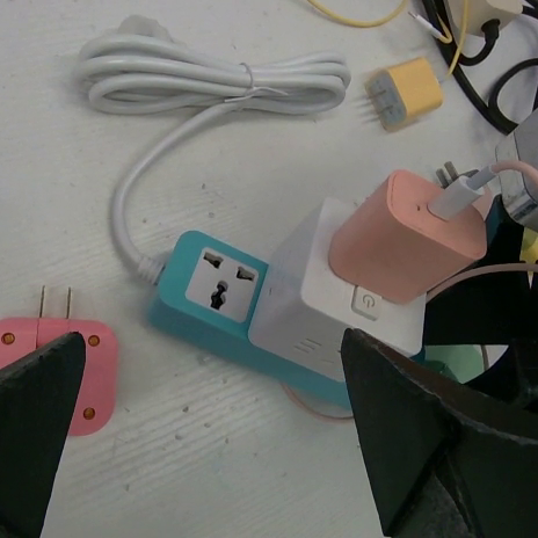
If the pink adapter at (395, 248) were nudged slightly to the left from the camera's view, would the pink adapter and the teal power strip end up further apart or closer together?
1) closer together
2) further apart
1) closer together
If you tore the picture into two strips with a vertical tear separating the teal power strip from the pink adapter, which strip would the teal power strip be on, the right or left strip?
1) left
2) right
1) left
